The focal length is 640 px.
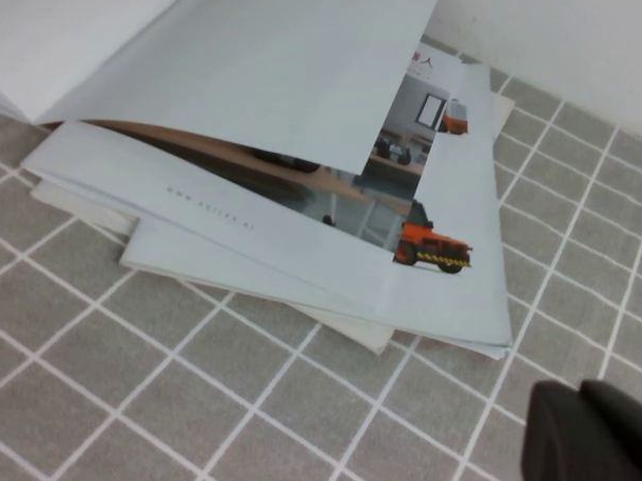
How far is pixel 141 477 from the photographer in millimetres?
277

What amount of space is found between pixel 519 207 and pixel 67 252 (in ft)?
0.964

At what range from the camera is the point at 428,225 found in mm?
404

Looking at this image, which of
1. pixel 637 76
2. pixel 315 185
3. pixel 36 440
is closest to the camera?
pixel 36 440

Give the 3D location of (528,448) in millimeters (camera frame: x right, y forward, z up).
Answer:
(38, 116, -38)

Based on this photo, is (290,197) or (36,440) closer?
(36,440)

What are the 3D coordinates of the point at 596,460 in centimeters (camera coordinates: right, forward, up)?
(3.7, 8.7, -3.0)

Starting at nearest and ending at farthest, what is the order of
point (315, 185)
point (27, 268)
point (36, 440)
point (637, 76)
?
point (36, 440) → point (27, 268) → point (315, 185) → point (637, 76)

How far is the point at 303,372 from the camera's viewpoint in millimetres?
324

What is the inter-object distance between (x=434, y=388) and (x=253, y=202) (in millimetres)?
147

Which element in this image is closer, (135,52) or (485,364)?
(485,364)

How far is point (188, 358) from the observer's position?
12.47 inches

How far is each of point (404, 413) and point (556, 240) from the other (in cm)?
18.2

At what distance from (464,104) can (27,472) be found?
0.388m

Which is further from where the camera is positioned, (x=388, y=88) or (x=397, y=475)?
(x=388, y=88)

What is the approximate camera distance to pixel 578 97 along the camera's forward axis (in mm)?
544

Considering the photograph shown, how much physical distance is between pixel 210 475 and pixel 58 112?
0.242 metres

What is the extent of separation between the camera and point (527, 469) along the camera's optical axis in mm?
116

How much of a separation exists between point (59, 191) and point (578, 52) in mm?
407

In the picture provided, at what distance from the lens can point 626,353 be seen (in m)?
0.380

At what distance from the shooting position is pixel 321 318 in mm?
345

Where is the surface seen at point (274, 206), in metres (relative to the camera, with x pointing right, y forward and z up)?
(-0.027, 0.377, 0.020)

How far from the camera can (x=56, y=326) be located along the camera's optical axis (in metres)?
0.314
